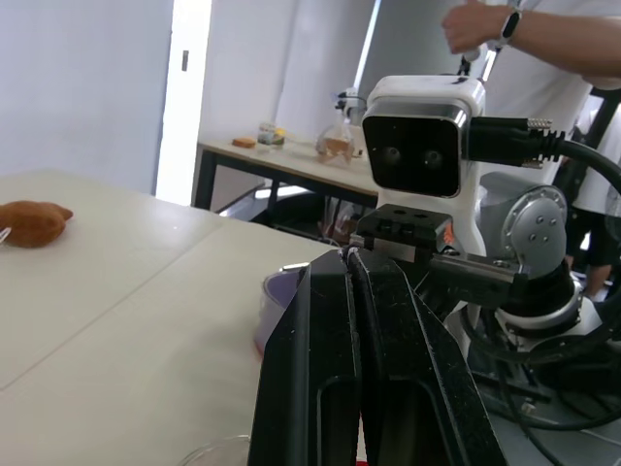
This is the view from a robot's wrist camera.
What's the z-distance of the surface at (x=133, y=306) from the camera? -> approx. 40.6 cm
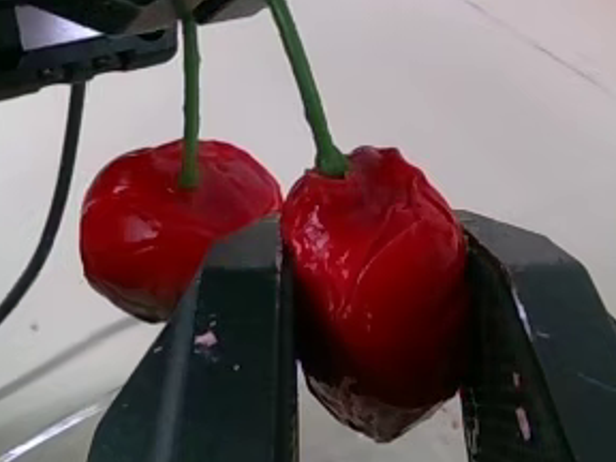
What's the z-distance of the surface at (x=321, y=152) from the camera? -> approx. 8.5 cm
